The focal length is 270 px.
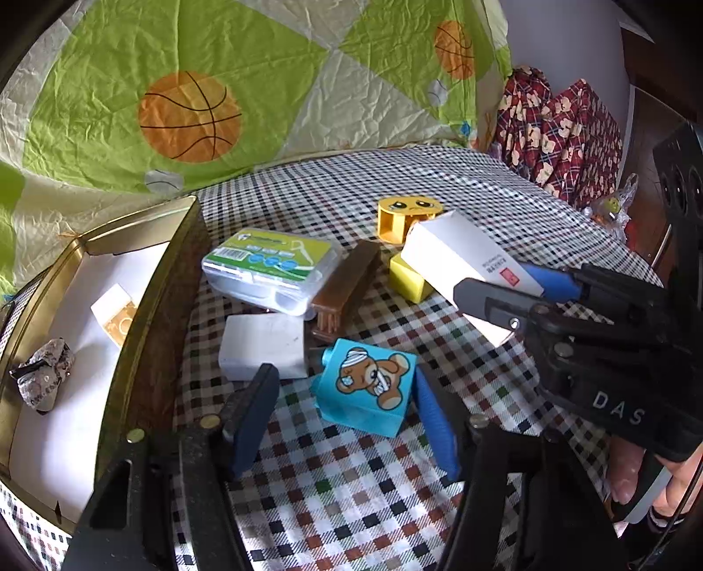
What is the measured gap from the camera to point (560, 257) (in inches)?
8.85

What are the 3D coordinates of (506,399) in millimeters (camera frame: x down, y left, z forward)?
(56, -92, 125)

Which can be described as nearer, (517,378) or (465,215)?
(517,378)

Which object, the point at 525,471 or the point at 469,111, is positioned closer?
the point at 525,471

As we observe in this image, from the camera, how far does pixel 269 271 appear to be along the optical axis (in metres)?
0.138

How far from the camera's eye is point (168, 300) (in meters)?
0.144

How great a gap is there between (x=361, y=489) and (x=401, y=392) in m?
0.051

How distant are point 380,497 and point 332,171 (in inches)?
15.87

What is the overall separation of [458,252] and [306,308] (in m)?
0.083

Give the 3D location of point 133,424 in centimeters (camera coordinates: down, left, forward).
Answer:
(5.6, 9.5, 8.4)

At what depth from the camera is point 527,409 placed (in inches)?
4.65

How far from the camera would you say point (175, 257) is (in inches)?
6.25

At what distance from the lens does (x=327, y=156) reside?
0.436 m

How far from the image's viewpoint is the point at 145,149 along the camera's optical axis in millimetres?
261

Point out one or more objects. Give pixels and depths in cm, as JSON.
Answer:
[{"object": "checked bench", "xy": [351, 492], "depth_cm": 9.8}, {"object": "brown brush", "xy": [347, 290], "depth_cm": 14.3}]

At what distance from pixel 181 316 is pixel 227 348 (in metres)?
0.059

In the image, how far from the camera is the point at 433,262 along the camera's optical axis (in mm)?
136

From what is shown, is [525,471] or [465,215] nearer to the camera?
[525,471]
